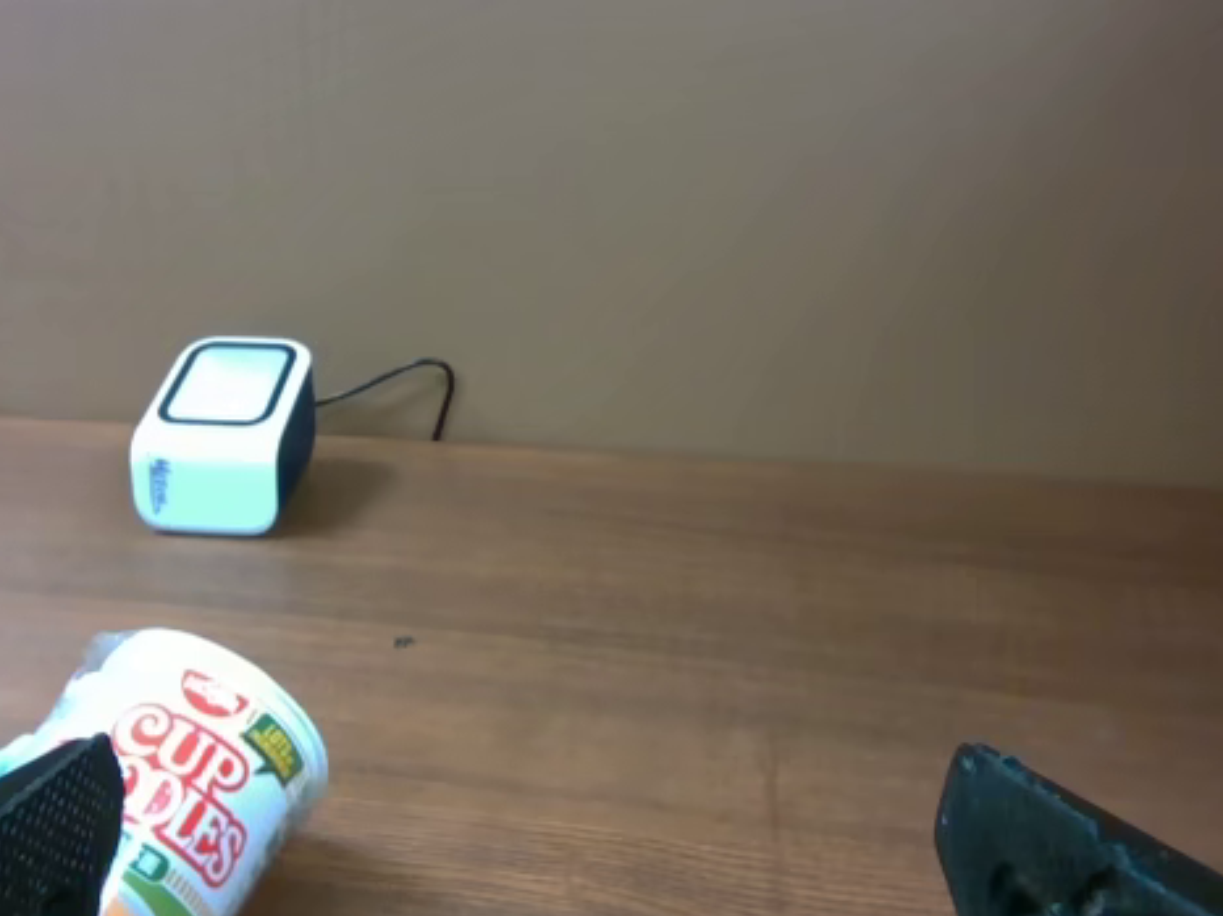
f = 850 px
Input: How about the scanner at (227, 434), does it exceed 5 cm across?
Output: Yes.
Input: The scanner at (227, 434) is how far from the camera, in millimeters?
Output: 498 mm.
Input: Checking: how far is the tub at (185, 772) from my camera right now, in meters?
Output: 0.241 m.
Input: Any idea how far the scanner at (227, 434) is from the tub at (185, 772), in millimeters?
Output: 290 mm.
